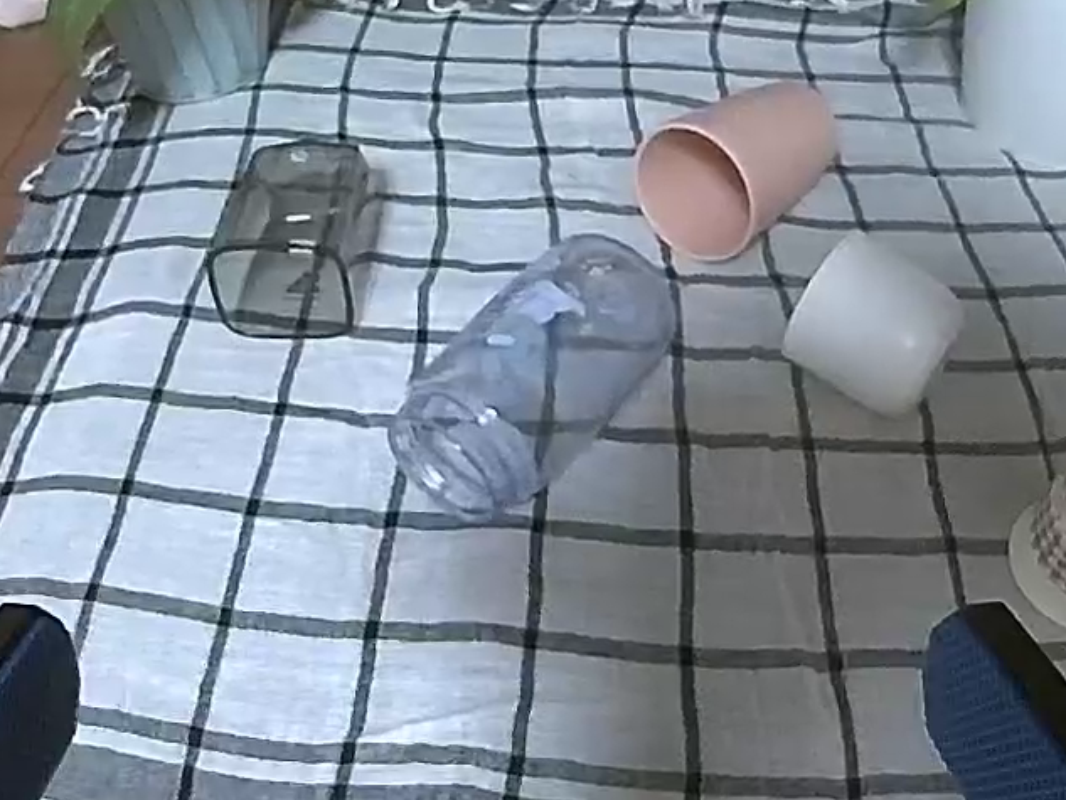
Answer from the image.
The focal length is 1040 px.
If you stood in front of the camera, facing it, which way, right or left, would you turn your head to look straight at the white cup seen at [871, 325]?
left
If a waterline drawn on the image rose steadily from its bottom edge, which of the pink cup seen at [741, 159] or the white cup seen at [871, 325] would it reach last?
the pink cup
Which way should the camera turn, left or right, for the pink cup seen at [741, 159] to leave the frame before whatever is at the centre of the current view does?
left
